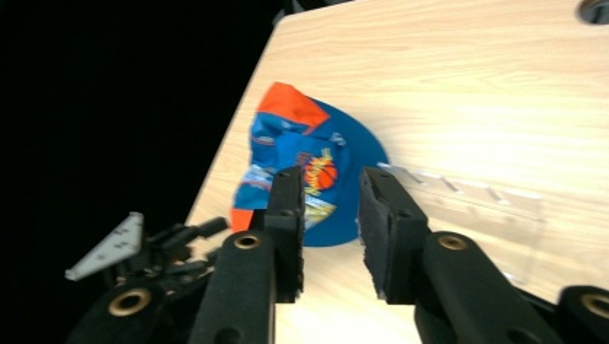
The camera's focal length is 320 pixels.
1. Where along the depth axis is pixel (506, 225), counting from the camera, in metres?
around 0.301 m
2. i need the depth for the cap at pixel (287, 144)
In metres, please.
around 0.297 m
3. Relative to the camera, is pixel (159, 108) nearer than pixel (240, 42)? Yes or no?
yes
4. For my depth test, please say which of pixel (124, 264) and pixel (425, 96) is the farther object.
pixel (425, 96)
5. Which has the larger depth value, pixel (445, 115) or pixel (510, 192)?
pixel (445, 115)
